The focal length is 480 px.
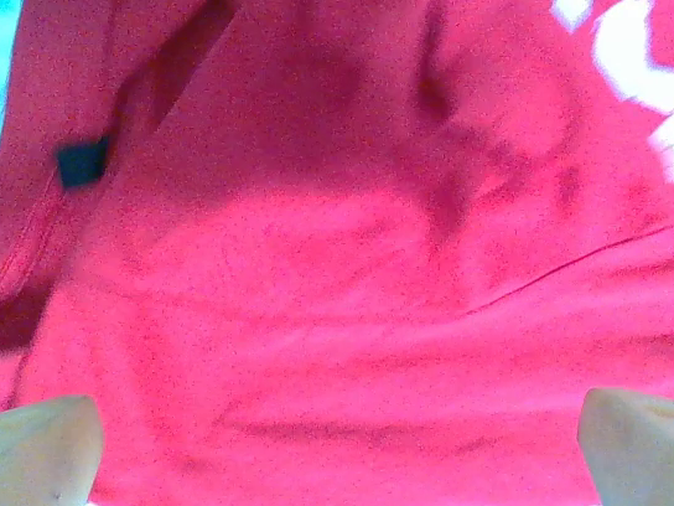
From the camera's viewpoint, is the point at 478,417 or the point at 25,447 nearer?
the point at 25,447

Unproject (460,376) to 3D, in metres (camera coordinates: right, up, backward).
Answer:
(0.047, -0.047, -0.186)

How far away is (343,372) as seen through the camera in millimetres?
181

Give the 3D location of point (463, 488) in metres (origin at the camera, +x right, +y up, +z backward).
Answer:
(0.050, -0.092, -0.193)

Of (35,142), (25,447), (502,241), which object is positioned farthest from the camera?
(502,241)

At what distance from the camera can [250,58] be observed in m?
0.157

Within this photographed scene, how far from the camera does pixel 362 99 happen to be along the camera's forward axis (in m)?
0.164

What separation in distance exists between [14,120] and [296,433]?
0.477 feet

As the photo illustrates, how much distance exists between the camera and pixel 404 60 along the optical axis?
16.4cm

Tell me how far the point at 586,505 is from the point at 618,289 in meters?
0.090

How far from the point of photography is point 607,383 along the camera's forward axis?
19.3 centimetres

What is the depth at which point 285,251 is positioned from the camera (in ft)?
0.564

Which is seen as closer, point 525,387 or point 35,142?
point 35,142

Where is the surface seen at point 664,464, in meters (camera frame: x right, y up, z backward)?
(0.048, -0.031, -0.072)

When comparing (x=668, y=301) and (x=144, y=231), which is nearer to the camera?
(x=144, y=231)

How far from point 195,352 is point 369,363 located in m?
0.064

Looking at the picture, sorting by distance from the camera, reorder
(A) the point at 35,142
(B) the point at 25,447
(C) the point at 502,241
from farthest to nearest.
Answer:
1. (C) the point at 502,241
2. (A) the point at 35,142
3. (B) the point at 25,447

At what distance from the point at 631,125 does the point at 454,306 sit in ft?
0.313

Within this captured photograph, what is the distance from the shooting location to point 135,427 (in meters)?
0.175

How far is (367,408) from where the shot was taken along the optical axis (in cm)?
18.4

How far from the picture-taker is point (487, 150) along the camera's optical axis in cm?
17.3

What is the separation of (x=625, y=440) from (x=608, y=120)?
13.7 cm

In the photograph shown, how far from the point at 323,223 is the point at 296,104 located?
4.2 centimetres
